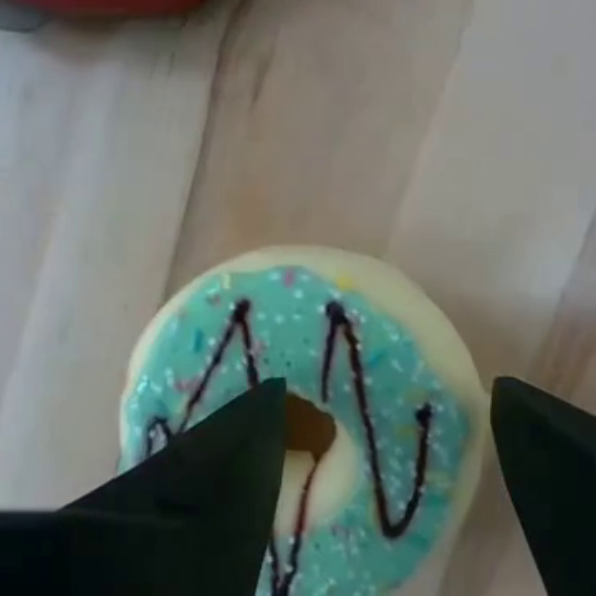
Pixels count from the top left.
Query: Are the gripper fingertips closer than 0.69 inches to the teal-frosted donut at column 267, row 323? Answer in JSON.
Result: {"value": false}
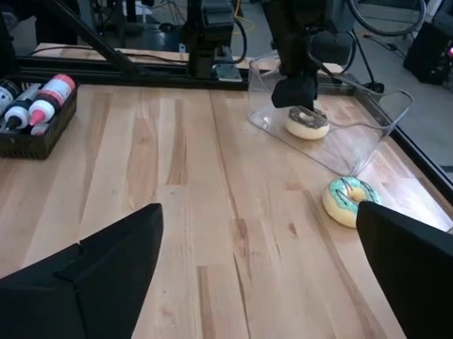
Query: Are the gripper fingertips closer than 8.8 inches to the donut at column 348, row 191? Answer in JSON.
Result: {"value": false}
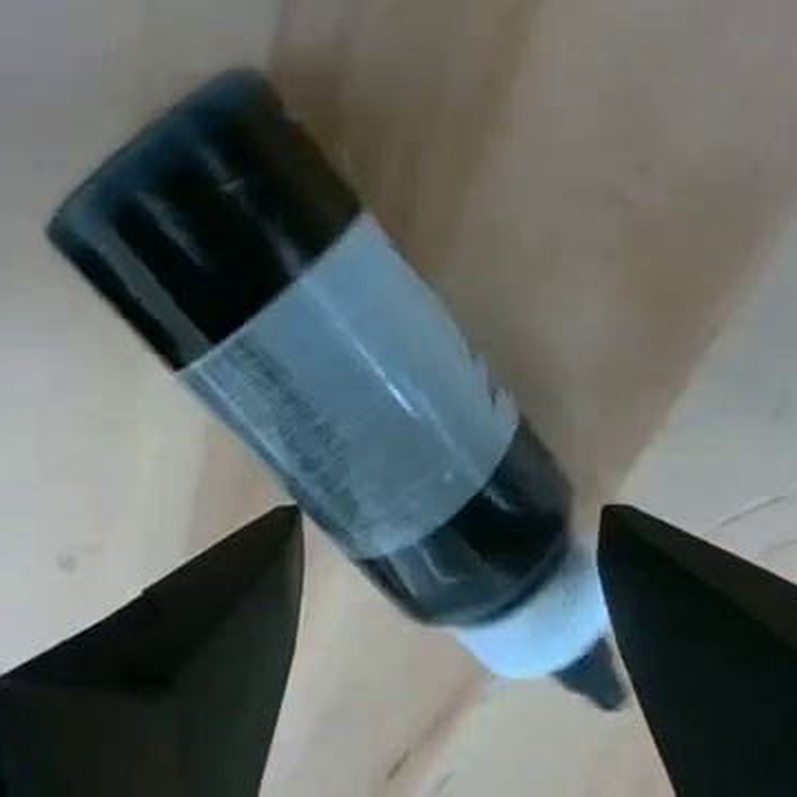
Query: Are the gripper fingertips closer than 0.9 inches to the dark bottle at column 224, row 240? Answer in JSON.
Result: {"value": false}
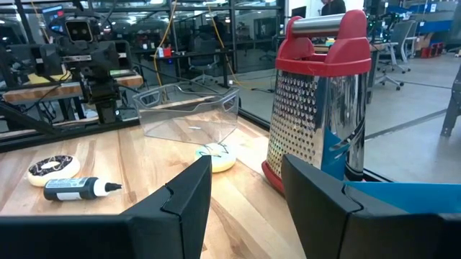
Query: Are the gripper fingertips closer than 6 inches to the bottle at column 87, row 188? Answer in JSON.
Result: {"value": false}
